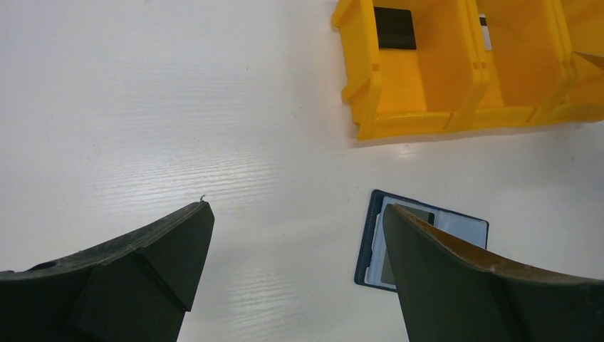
<question>What distance separates point (112, 216) from the camera?</question>
<answer>275 mm.</answer>
<question>Is point (181, 284) or point (391, 107) the nearer one?</question>
<answer>Point (181, 284).</answer>
<question>Hey, which is nearer the camera, point (154, 116) or point (174, 280)?</question>
<answer>Point (174, 280).</answer>
<question>Not the pixel distance, the real one: how far is point (453, 23) from point (112, 216)?</question>
<answer>384 mm.</answer>
<question>what depth is point (453, 23) at</question>
<answer>318 mm.</answer>
<question>From where this photo was taken, how far away is point (420, 73)?</question>
<answer>375 mm.</answer>
<question>what is distance between point (420, 73) and point (174, 280)</question>
<answer>362 mm.</answer>
